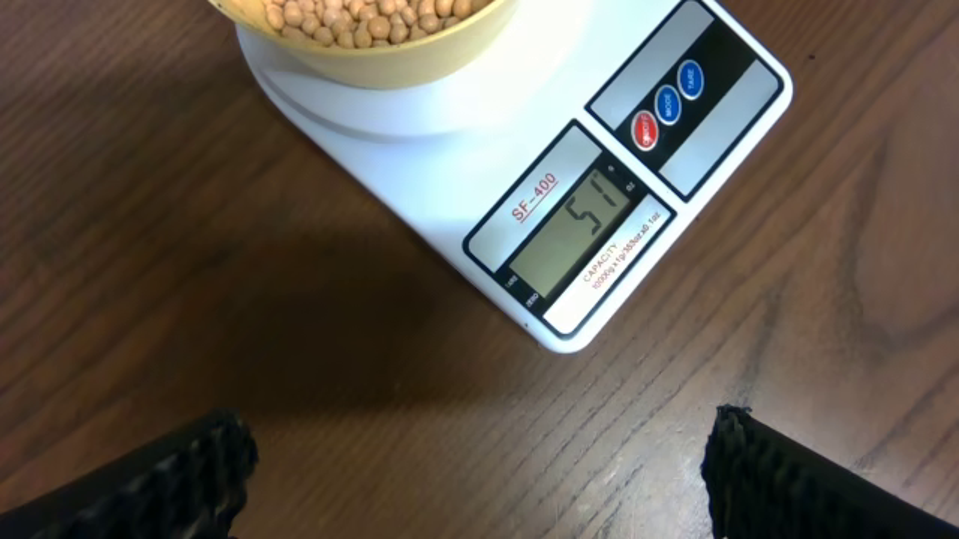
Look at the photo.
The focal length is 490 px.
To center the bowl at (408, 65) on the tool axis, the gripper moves 2.2 cm to the left and 6.3 cm up.
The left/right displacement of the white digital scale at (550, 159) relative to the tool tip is 2.6 cm to the right.
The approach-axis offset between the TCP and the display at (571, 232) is 9.7 cm.
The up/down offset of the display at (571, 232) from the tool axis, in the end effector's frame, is 0.5 cm up.
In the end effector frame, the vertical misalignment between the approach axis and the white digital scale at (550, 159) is 2.9 cm up.
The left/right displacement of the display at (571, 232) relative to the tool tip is 3.3 cm to the right.
